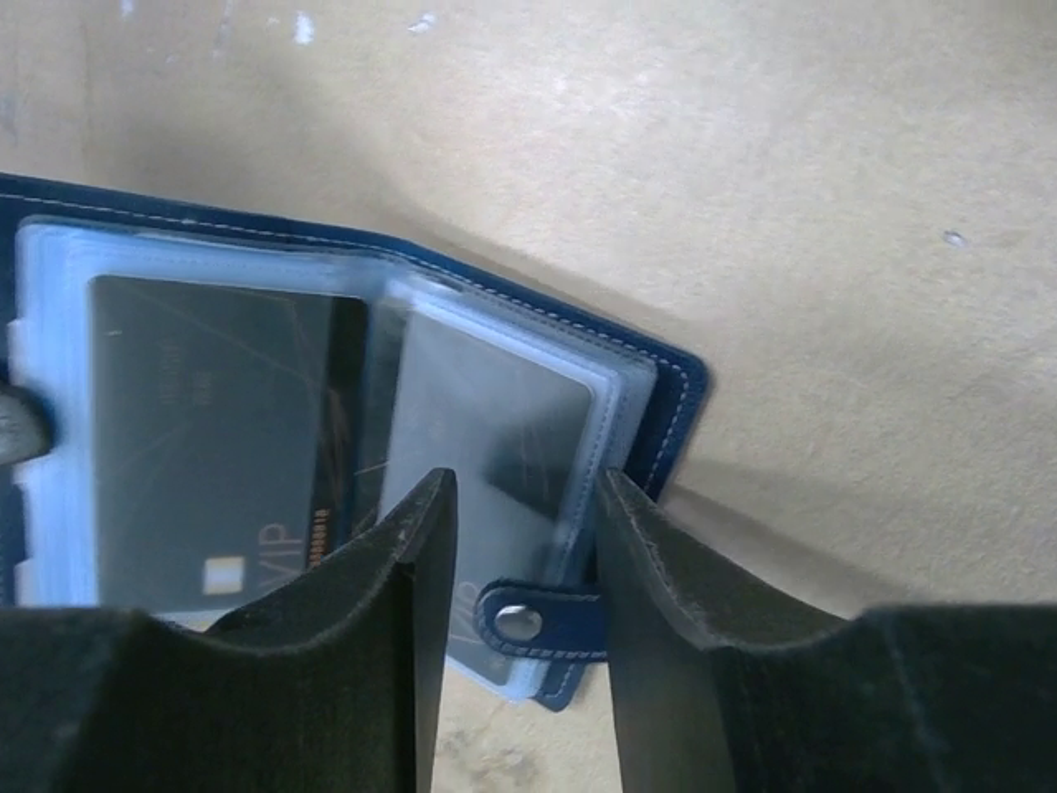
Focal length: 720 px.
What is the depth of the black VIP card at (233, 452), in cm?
15.3
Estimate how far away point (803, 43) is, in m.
0.122
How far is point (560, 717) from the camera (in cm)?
19.7
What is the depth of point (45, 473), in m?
0.149
